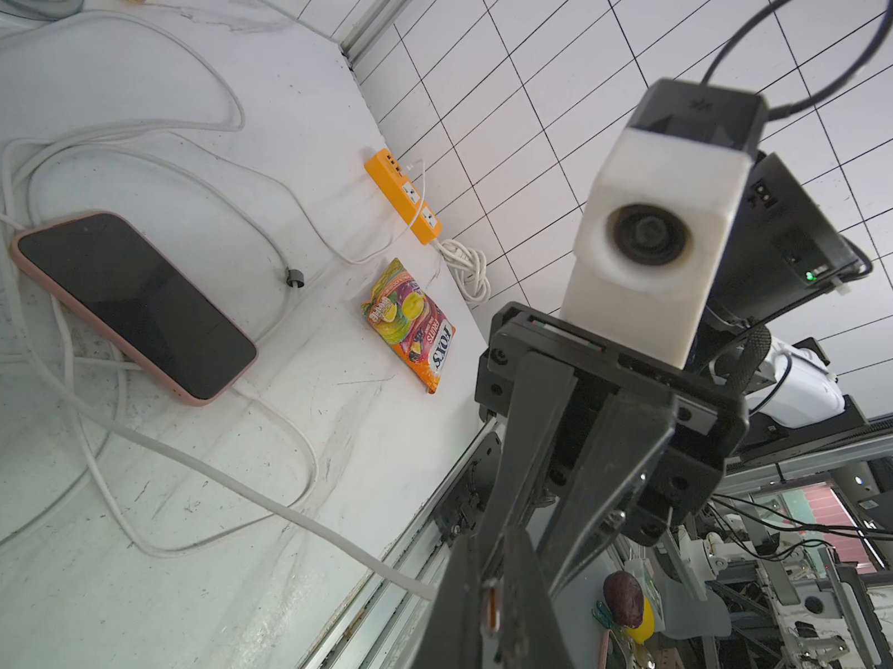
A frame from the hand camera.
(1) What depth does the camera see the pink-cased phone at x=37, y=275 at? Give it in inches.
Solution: 9.7 inches
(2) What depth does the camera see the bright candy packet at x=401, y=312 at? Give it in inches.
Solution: 20.3 inches
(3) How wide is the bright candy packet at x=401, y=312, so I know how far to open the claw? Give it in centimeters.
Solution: 14.5 centimeters
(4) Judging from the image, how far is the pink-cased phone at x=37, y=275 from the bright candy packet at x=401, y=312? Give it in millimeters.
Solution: 328 millimeters
